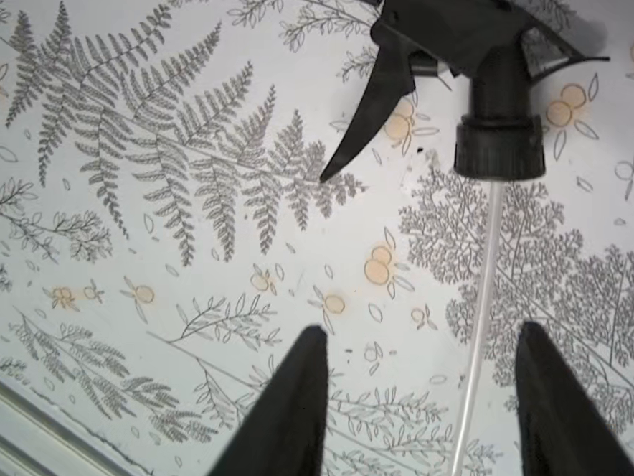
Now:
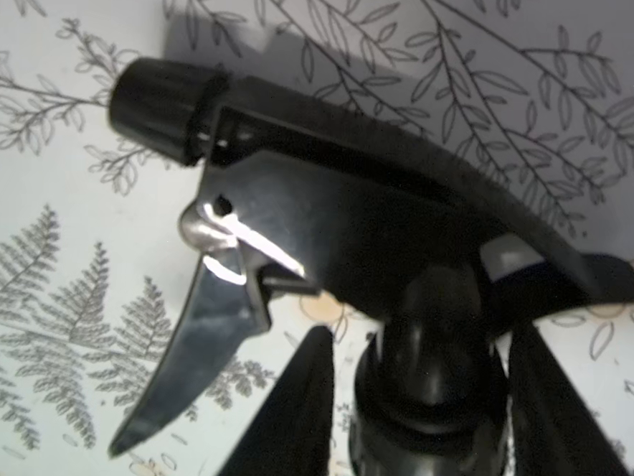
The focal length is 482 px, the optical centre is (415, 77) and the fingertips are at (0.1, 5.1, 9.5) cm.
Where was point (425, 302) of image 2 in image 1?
[492, 65]
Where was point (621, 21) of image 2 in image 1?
out of view
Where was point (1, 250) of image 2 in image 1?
[213, 94]
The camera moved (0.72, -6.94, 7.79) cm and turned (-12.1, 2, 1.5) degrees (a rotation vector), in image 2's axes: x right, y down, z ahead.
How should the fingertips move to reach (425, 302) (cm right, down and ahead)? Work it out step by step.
Match in image 1: (492, 65)
Lens distortion: small
With the camera's turn undone = (492, 65) rotated by (12.1, -2, -1.5) degrees = (475, -40)
Shift in y = -40 − 302 = -342 px
Pixels from centre = -40 − 77 = -117 px
Depth = (focal length × move down − pixels from centre × move ahead) ÷ shift = (482 × (-6.94) − (-117) × 7.79) ÷ (-342) = (-3345.08 − (-911.43)) ÷ (-342) = -2433.65 ÷ (-342) = 7.1 cm
Right of the camera ≈ 0.1 cm
Down from the camera ≈ 3.1 cm
Offset = (right, down, depth) − fingertips = (0.1, 3.1, 7.1) − (0.1, 5.1, 9.5) = (0.0, -2.0, -2.4) cm
Between the fingers? no
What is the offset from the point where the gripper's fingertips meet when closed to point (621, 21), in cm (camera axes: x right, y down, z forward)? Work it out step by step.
Match in image 1: out of view, so can't triangulate
Depth by eye ≈ 7.7 cm
Right of the camera = (x − centre x) × depth ÷ focal length = (621 − 415) × 7.7 ÷ 482 = 3.3 cm
Down from the camera = (y − centre y) × depth ÷ focal length = (21 − 77) × 7.7 ÷ 482 = -0.9 cm
Offset = (right, down, depth) − fingertips = (3.3, -0.9, 7.7) − (0.1, 5.1, 9.5) = (3.2, -6.0, -1.8) cm
Between the fingers? no
